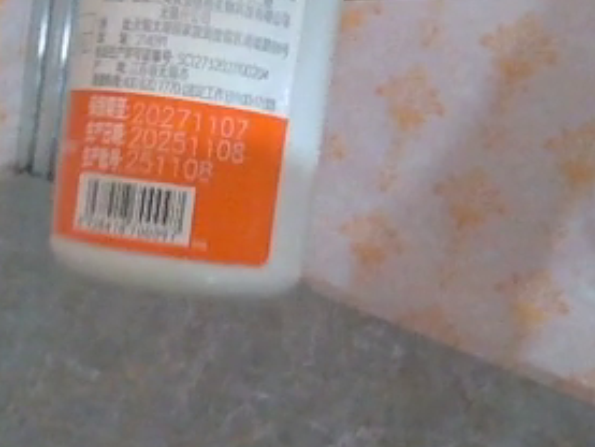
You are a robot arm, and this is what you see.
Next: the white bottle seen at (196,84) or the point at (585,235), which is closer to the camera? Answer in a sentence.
Of the white bottle seen at (196,84) and the point at (585,235), the one in front from the camera's view is the white bottle seen at (196,84).

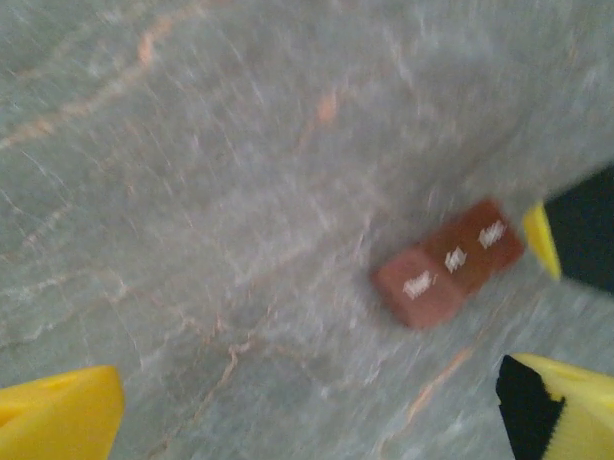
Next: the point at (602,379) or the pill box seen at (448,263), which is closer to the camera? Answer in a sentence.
Of the point at (602,379) and the pill box seen at (448,263), the one in front from the camera's view is the point at (602,379).

